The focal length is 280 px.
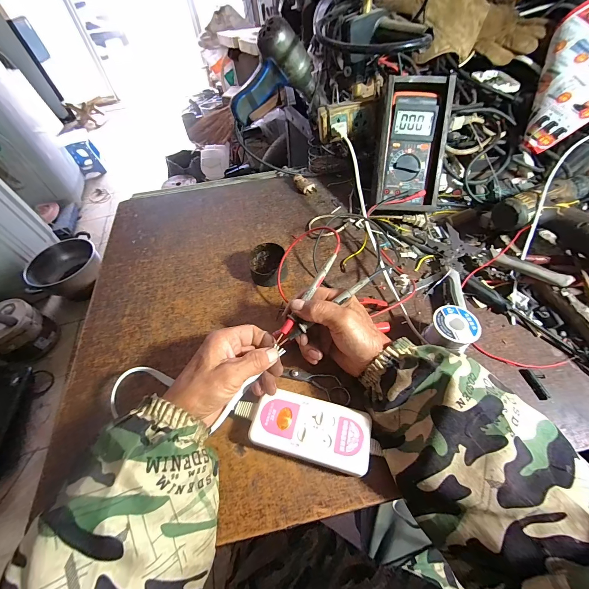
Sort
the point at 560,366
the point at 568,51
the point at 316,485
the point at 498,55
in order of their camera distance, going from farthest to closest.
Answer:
the point at 498,55 → the point at 568,51 → the point at 560,366 → the point at 316,485

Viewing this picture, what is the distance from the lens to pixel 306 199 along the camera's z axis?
56.9 centimetres

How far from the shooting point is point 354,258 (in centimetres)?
46.9

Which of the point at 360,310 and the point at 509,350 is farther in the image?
the point at 509,350

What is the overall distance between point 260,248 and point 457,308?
28.8 centimetres

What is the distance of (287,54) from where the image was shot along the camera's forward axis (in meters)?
0.45

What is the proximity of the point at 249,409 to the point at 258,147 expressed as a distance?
1.87 metres

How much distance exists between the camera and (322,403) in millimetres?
310

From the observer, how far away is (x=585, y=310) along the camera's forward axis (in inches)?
14.16

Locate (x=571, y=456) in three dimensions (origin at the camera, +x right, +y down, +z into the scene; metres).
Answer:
(0.225, 0.132, 0.229)

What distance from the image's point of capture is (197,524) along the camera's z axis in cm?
24.4

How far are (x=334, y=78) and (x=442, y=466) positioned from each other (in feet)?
2.03

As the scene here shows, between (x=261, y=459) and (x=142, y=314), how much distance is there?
267 mm

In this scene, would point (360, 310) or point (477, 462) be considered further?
point (360, 310)

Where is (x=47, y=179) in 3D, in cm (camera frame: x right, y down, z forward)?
(-151.5, -70.9, 172.8)

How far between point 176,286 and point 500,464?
44.2cm

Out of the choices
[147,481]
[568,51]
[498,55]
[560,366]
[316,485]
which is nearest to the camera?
[147,481]

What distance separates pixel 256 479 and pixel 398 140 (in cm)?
53.7

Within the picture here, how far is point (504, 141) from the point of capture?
0.54 meters

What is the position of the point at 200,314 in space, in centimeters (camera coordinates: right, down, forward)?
(-13.8, 2.9, 41.3)

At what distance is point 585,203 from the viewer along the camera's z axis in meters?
0.47

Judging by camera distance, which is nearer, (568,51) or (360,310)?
(360,310)

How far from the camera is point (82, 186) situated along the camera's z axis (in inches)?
81.29
